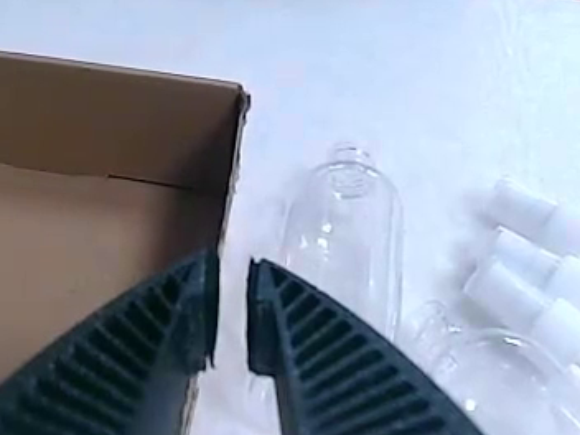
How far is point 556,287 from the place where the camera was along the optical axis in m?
0.255

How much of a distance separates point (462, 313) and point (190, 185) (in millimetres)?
110

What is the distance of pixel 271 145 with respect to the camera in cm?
31.6

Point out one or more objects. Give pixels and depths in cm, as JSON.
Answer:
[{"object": "white spray tops", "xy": [524, 252], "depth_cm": 26.5}]

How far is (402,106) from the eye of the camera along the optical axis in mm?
347

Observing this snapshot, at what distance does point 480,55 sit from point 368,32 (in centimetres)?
5.9

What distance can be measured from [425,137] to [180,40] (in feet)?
0.430

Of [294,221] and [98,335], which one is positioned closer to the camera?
[98,335]

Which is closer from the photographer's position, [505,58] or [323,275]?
[323,275]

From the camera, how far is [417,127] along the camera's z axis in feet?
1.105

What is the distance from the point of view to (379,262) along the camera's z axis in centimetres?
27.6

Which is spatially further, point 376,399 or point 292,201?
point 292,201

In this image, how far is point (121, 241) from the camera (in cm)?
26.6

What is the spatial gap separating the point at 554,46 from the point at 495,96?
6.5 centimetres

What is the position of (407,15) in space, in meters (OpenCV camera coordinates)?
(0.065, -0.111, 0.404)

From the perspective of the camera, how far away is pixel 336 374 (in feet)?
0.338

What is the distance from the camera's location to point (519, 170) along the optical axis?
0.324m

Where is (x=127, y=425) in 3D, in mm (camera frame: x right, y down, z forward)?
(-20, 26, 94)
